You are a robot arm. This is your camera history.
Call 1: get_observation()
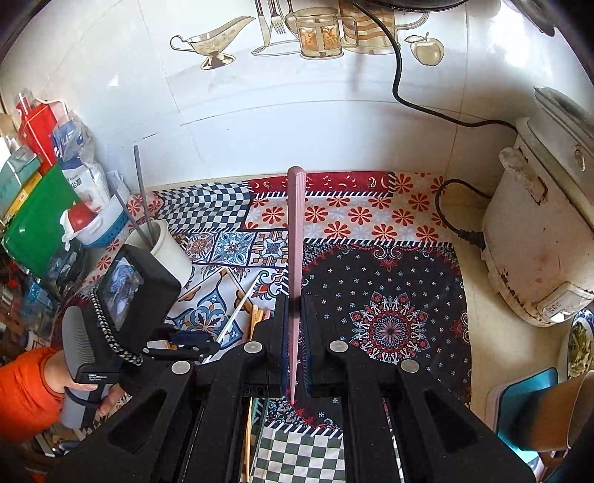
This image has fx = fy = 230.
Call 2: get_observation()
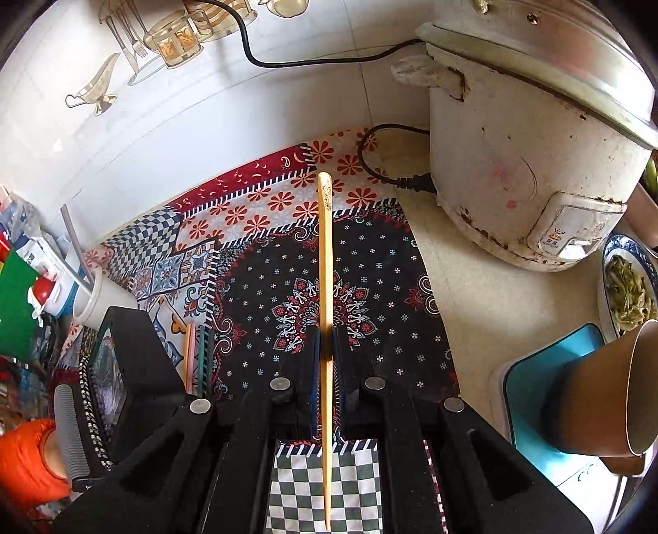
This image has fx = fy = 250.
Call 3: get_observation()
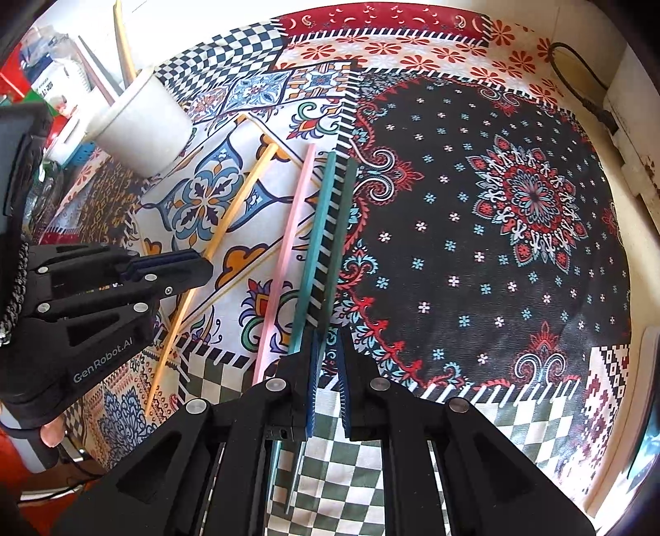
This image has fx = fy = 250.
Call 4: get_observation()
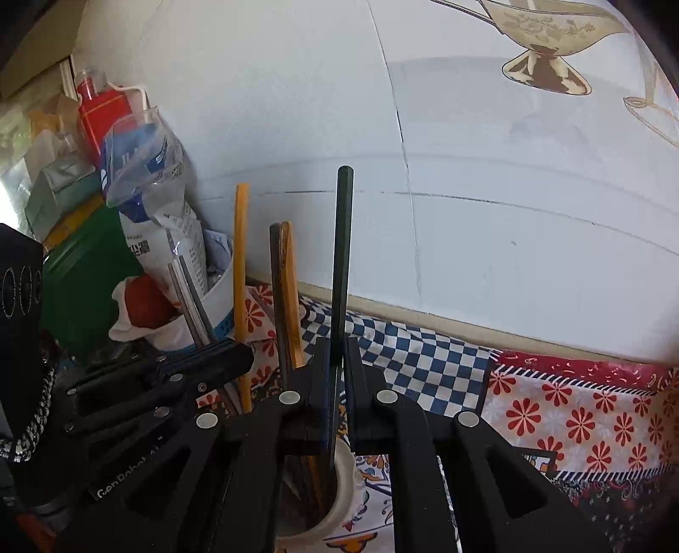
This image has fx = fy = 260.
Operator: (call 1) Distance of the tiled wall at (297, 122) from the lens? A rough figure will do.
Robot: 0.31 m
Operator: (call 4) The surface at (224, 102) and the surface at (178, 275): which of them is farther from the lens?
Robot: the surface at (224, 102)
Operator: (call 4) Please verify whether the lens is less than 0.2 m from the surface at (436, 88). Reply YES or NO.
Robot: YES
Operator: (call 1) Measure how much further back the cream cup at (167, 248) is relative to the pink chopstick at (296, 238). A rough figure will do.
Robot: 0.19 m
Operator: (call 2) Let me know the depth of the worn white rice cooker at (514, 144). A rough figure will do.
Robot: 0.12 m
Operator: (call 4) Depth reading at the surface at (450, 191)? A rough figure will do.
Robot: 0.16 m
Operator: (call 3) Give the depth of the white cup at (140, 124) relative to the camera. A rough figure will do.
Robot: 0.15 m
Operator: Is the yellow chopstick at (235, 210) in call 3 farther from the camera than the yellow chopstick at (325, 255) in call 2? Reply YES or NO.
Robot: YES
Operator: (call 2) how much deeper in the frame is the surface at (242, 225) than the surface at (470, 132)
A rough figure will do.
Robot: 0.20 m
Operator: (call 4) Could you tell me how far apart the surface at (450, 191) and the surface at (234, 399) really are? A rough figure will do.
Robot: 0.20 m
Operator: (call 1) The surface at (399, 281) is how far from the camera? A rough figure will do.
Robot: 0.28 m
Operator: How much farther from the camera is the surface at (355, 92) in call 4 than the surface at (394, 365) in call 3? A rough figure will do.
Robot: 0.02 m
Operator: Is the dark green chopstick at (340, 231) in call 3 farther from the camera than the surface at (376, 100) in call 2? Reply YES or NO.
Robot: NO
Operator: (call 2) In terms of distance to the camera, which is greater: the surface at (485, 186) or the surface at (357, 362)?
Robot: the surface at (485, 186)
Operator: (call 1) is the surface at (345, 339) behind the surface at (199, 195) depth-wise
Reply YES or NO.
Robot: NO
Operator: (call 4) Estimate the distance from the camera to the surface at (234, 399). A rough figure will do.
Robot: 0.14 m
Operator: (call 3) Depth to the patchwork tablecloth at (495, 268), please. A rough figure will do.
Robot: 0.12 m
